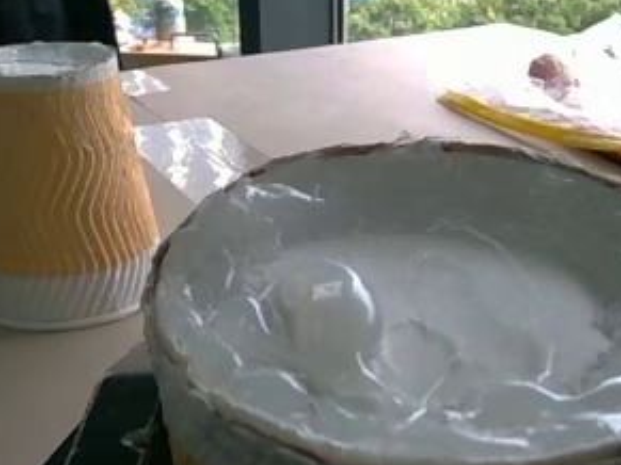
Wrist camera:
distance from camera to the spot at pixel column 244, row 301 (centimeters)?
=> 7.0 cm from the camera.
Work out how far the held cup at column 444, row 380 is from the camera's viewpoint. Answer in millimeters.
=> 63 mm, roughly.
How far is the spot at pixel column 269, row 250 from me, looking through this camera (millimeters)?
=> Estimated at 75 mm.
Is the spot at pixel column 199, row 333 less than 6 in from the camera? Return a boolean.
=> True
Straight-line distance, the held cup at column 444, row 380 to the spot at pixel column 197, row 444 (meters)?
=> About 0.019 m apart.
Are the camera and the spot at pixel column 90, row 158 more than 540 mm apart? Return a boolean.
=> False
